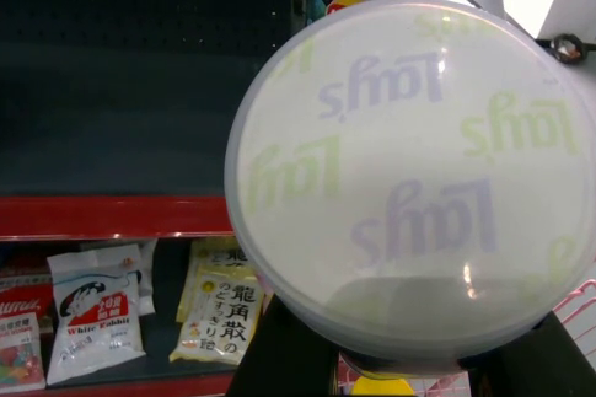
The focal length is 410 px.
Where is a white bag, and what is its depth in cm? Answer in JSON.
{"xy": [95, 274], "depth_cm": 70.6}
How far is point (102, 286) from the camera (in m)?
0.695
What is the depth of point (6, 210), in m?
0.348
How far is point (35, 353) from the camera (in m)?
0.641
